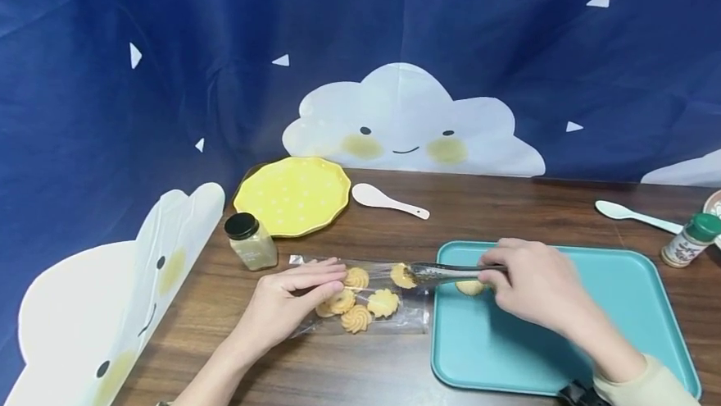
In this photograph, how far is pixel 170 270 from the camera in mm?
590

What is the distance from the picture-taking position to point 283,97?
0.635 m

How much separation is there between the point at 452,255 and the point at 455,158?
20.0 cm

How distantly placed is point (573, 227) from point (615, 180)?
0.151 m

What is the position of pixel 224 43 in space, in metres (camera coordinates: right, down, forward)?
(-0.182, -0.242, 0.547)

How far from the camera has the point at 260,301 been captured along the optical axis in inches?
19.45

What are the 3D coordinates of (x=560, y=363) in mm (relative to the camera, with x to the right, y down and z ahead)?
(236, 211, 448)

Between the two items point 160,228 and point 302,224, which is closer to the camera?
point 160,228

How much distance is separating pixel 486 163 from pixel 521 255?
0.979 ft

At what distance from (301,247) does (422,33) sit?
0.404 m

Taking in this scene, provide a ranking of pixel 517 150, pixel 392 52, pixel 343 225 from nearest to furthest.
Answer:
pixel 392 52 < pixel 517 150 < pixel 343 225

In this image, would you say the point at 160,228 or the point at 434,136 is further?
the point at 434,136

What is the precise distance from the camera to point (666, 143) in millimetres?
512

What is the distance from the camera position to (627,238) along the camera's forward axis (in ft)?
1.857

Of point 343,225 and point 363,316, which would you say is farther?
point 343,225

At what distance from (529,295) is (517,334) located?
139 mm

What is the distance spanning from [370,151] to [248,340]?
1.294 ft

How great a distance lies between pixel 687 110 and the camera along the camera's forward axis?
0.457 metres

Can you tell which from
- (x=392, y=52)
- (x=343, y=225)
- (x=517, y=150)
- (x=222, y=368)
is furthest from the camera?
(x=343, y=225)

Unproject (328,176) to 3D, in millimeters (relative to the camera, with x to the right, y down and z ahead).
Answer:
(-59, -56, 744)

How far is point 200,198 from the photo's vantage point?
2.110 ft

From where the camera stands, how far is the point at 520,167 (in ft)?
2.146

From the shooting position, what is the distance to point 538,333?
0.483m
